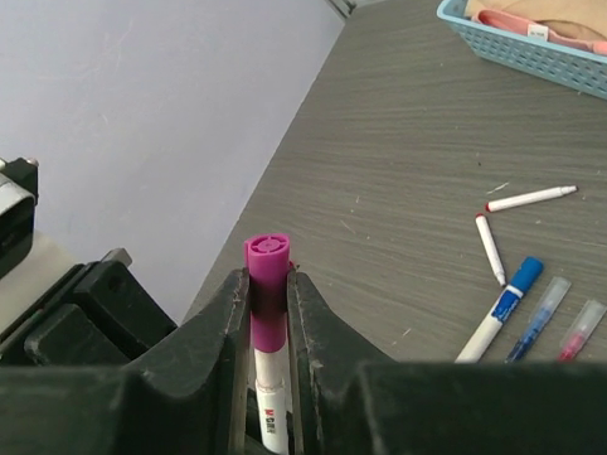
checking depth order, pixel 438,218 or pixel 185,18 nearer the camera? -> pixel 438,218
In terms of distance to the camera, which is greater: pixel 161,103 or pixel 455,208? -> pixel 161,103
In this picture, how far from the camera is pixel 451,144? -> 58.7cm
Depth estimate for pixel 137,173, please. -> 76.9cm
